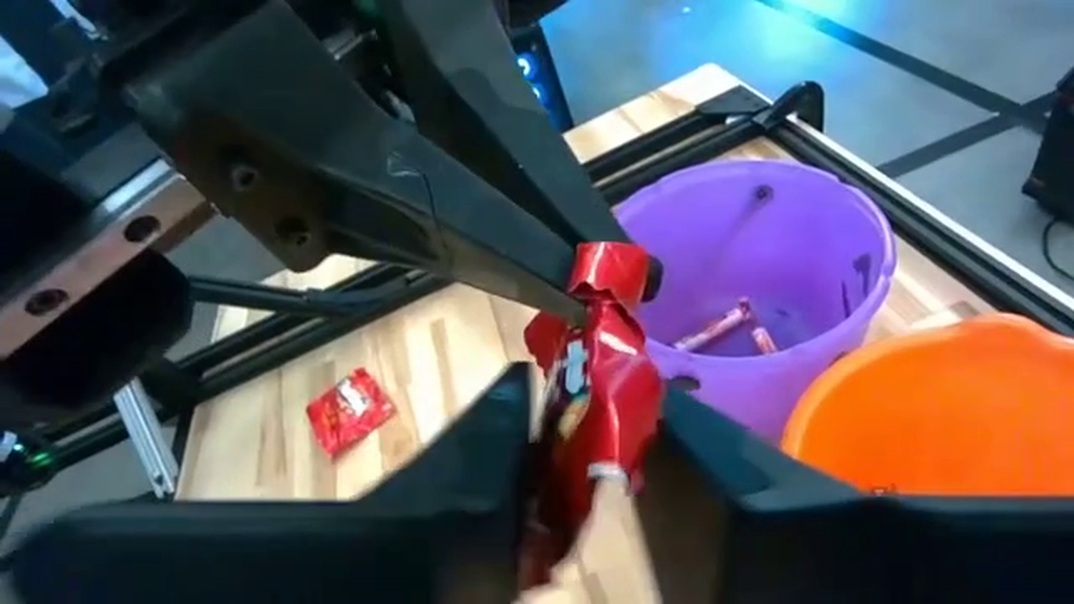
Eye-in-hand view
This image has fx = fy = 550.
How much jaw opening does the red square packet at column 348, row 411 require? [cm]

7.6 centimetres or so.

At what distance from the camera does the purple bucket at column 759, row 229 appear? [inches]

About 16.2 inches from the camera.

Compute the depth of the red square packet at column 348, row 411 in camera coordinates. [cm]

Maybe 53.8 centimetres.

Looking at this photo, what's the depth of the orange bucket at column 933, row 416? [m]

It's 0.278 metres away.

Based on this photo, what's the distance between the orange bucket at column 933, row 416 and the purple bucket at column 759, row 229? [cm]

That's roughly 17.9 centimetres.

